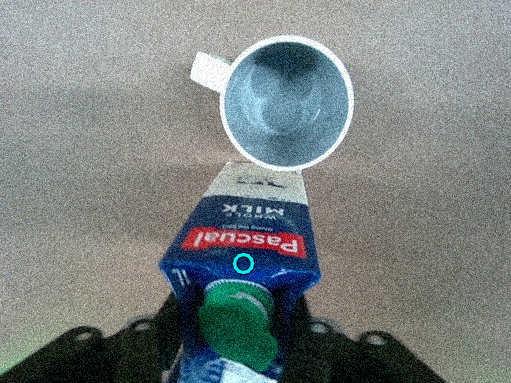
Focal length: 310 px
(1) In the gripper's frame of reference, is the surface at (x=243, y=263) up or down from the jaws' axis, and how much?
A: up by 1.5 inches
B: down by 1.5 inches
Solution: A: up by 1.5 inches
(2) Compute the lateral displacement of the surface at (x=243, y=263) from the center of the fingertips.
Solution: Right by 0.2 inches.
